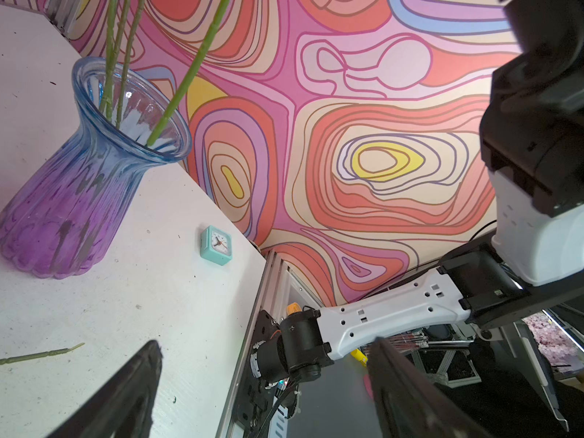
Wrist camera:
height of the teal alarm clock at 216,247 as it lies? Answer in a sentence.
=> As it sits, the teal alarm clock at 216,247 is 1.1 inches tall.
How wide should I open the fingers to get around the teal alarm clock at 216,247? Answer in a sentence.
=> The teal alarm clock at 216,247 has a width of 2.8 inches.
